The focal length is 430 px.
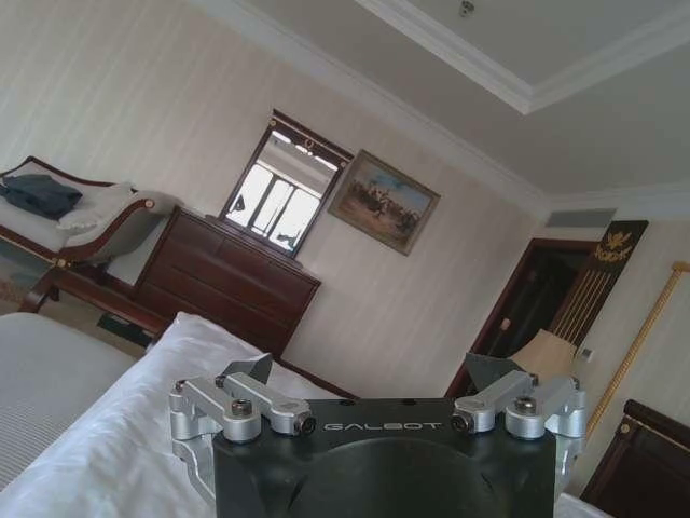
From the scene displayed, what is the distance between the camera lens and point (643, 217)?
2766 millimetres

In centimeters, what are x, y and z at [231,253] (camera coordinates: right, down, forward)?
(-82.5, -8.2, 302.7)

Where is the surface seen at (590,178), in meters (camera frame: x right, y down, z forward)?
(1.801, -0.636, 3.124)

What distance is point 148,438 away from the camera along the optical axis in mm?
835

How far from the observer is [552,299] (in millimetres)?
3465

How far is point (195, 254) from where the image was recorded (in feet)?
9.81

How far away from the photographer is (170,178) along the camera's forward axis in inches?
132.92

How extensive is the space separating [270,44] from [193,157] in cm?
109.0

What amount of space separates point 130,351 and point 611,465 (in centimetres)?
270.3

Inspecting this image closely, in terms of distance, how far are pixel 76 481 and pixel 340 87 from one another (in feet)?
11.14

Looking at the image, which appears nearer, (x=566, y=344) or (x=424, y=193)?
(x=566, y=344)

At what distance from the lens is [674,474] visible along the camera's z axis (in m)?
1.82

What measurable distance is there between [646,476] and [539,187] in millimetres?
2485

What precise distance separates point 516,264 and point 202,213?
2.79 metres

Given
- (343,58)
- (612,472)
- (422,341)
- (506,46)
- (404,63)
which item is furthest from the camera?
(422,341)

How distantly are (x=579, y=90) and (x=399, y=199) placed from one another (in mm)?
1662

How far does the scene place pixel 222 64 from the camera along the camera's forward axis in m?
3.36

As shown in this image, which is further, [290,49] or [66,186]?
[290,49]

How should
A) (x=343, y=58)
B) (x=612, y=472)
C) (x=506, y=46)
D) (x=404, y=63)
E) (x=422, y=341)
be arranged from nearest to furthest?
(x=612, y=472), (x=506, y=46), (x=404, y=63), (x=343, y=58), (x=422, y=341)

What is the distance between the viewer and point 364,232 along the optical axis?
364.7 cm

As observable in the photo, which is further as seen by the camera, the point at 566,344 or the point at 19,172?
the point at 19,172

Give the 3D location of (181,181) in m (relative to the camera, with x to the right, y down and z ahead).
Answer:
(-1.324, -0.662, 3.392)

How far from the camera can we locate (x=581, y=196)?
11.205 feet
